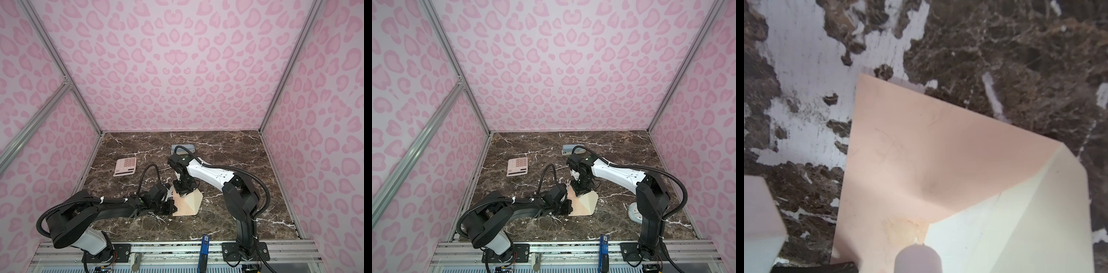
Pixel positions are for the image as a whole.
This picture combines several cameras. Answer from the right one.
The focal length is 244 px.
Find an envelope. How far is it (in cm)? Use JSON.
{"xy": [909, 162], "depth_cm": 14.7}
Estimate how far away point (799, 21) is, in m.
0.128
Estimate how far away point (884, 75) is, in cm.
13.2
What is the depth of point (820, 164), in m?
0.159
